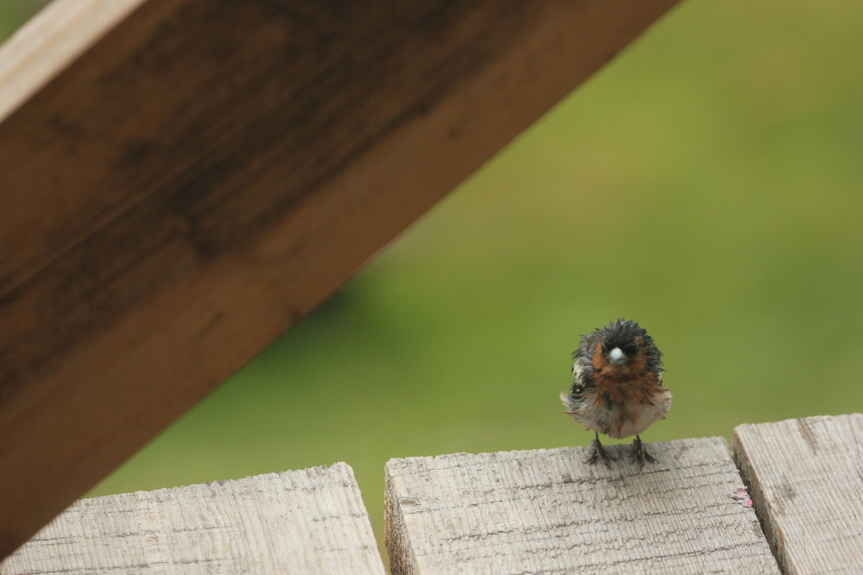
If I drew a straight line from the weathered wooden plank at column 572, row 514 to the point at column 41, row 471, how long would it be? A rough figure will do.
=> About 9 inches apart.
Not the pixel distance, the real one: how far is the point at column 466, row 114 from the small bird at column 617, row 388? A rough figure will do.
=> ~14 inches
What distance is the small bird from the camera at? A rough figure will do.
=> Roughly 29 inches from the viewpoint.
